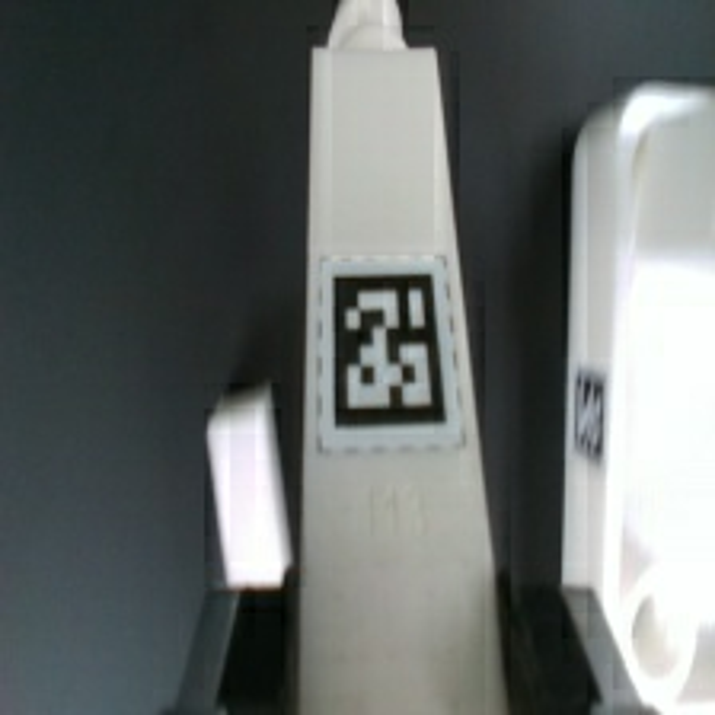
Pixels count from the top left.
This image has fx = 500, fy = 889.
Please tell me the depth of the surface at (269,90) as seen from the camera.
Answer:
About 20.7cm.
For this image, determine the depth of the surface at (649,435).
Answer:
About 23.2cm.
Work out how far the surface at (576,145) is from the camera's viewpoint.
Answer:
About 22.4cm.
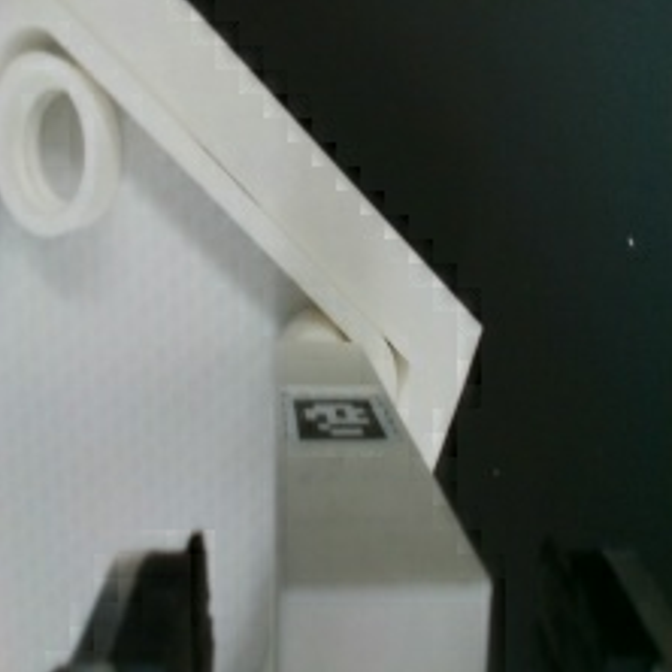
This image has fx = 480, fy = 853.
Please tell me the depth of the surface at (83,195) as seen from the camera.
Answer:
About 16.4cm.
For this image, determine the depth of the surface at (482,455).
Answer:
About 21.3cm.
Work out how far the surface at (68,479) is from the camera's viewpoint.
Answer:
About 19.2cm.
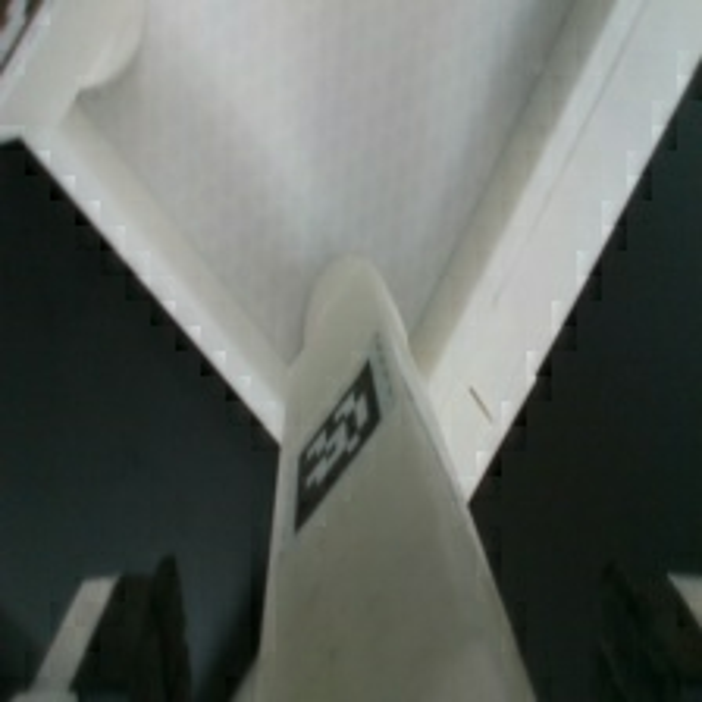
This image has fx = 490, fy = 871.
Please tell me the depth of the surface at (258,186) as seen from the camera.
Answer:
About 16.4cm.
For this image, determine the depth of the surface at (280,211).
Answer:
About 16.7cm.
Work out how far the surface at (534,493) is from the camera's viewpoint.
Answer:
About 20.3cm.
